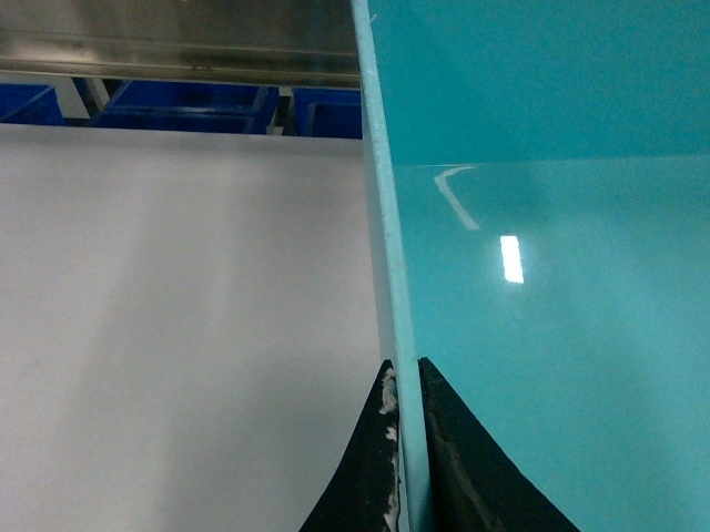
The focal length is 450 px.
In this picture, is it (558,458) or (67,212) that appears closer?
(558,458)

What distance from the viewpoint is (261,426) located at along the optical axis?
0.944 ft

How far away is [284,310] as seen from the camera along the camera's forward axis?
342mm

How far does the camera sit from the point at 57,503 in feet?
0.826

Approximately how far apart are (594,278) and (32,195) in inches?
18.15

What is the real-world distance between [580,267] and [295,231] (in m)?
0.250

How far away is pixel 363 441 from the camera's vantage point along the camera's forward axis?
0.072m

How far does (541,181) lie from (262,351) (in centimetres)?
21.4

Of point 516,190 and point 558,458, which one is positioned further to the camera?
point 516,190

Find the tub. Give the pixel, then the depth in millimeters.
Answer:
(533, 277), 202 millimeters

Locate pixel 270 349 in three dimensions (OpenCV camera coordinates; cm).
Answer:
(-6.8, 5.3, 32.2)

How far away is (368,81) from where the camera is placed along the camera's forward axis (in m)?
0.102

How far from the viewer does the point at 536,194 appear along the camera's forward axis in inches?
8.50

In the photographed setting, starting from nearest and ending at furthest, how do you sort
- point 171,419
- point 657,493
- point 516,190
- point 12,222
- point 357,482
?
point 357,482 < point 657,493 < point 516,190 < point 171,419 < point 12,222

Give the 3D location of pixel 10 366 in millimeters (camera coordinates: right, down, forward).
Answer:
(-244, 62, 306)

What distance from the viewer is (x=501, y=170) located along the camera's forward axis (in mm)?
219

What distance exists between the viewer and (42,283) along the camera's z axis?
34.8 cm

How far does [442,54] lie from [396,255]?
0.110 m
